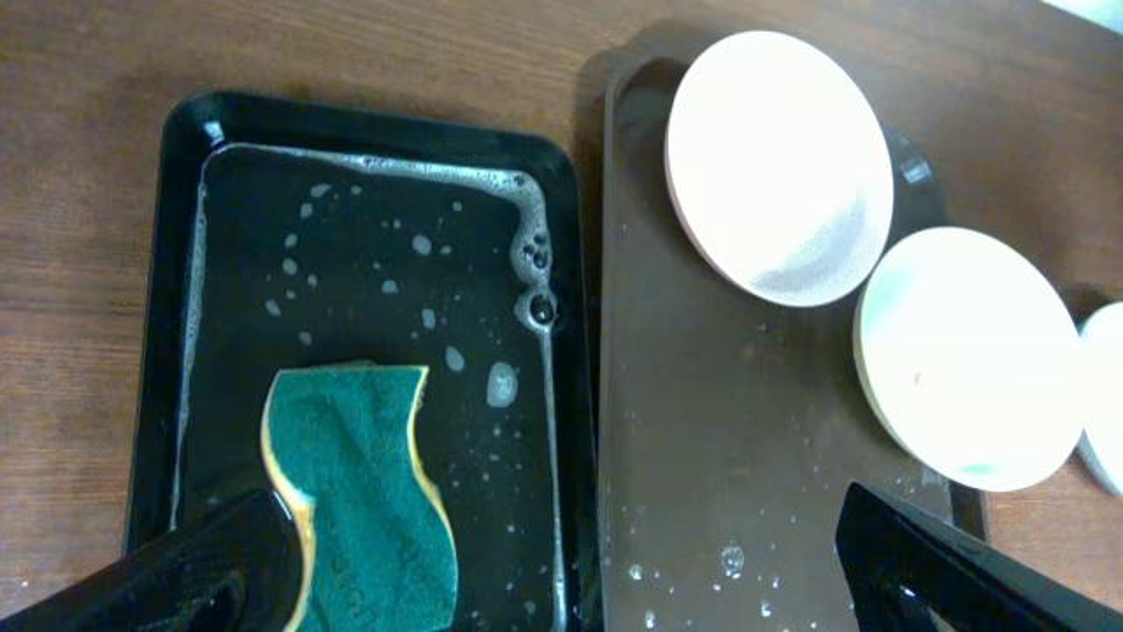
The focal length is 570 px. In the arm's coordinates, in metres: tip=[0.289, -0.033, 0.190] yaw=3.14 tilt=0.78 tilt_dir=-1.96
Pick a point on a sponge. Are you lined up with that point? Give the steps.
Sponge: pixel (360, 497)
Where the gripper would land, going straight down: (419, 484)
Gap right in the image: about -0.025 m
Gap up in the image: about -0.006 m
Image right, in the arm's axes = (cos(yaw), sin(yaw)) = (cos(3.14), sin(3.14)) = (-1.000, 0.002)
Image up, in the arm's axes = (-sin(yaw), cos(yaw)) = (-0.002, -1.000)
Move = gap right * image right + gap up * image up = -0.025 * (-1.000, 0.002) + (-0.006) * (-0.002, -1.000) = (0.025, 0.006) m
Target = tip + move = (0.289, -0.033) + (0.025, 0.006) = (0.314, -0.027) m
Distance to move = sqrt(0.025^2 + 0.006^2) = 0.026 m
Lined up (within 0.02 m)? 0.026 >= 0.02, so no
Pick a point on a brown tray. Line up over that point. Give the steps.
Brown tray: pixel (743, 432)
Where the gripper would land, going straight down: (419, 484)
Gap right in the image: about 0.198 m
Gap up in the image: about 0.030 m
Image right, in the arm's axes = (cos(yaw), sin(yaw)) = (cos(3.14), sin(3.14)) = (-1.000, 0.002)
Image up, in the arm's axes = (-sin(yaw), cos(yaw)) = (-0.002, -1.000)
Move = gap right * image right + gap up * image up = 0.198 * (-1.000, 0.002) + 0.030 * (-0.002, -1.000) = (-0.198, -0.030) m
Target = tip + move = (0.289, -0.033) + (-0.198, -0.030) = (0.091, -0.063) m
Distance to move = sqrt((-0.198)^2 + (-0.030)^2) = 0.200 m
Lined up already (within 0.02 m)? 0.200 >= 0.02, so no
